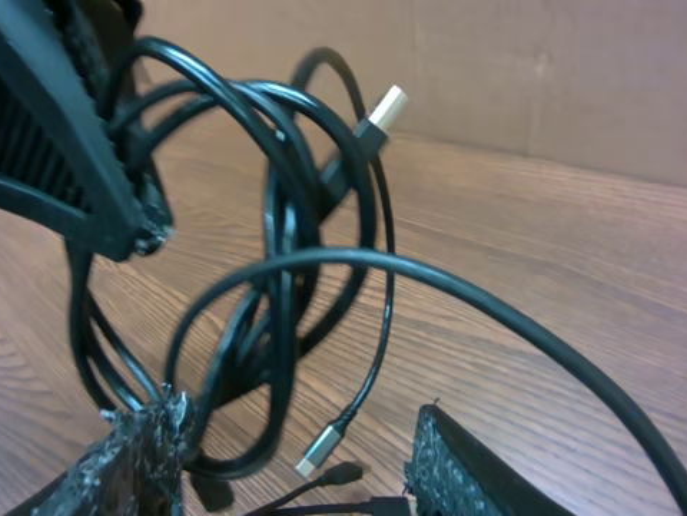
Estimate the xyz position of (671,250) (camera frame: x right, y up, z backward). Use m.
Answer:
(0.302, 0.008, -0.457)

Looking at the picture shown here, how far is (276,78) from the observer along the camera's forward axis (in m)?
0.76

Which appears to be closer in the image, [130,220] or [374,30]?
[130,220]

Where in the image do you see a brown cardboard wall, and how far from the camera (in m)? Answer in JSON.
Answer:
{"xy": [591, 72], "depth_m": 0.487}

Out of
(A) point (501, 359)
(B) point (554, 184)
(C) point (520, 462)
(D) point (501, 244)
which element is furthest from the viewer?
(B) point (554, 184)

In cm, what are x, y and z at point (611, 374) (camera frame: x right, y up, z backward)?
(20.9, -9.2, -38.4)

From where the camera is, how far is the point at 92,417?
0.43 meters

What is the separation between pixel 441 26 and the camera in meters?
0.54

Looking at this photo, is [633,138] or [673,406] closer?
[673,406]

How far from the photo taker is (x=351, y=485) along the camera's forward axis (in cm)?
35.6

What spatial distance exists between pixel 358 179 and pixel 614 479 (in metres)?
0.33

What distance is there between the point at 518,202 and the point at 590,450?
0.900ft

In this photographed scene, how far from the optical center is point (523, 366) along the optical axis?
401mm

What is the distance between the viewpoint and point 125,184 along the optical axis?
0.12 metres

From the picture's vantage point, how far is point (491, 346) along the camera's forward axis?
16.44 inches

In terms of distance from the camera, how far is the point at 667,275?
43.8 centimetres

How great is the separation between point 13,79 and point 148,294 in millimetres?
460

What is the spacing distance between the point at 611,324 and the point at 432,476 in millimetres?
392

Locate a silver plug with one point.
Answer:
[322, 452]
